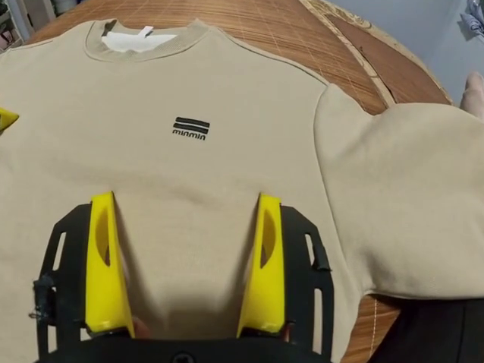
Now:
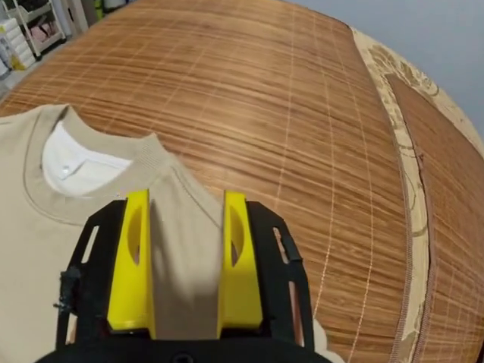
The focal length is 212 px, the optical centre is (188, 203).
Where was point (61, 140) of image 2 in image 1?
[117, 35]
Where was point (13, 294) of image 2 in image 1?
[101, 106]
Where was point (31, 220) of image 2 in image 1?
[110, 67]
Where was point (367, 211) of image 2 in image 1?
[332, 59]
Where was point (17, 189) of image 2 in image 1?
[85, 60]
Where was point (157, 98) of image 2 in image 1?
[178, 18]
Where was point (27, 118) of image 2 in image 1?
[79, 28]
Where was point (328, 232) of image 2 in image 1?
[314, 62]
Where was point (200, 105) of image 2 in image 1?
[210, 19]
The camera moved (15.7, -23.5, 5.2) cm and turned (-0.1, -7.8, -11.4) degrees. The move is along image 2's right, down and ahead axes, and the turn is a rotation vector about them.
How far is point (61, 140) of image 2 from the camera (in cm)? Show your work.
In image 1: (117, 35)
Lens distortion: too large to triangulate
Depth by eye: about 26.8 cm
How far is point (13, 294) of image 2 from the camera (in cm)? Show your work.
In image 1: (101, 106)
Lens distortion: too large to triangulate
Depth by eye: about 18.4 cm
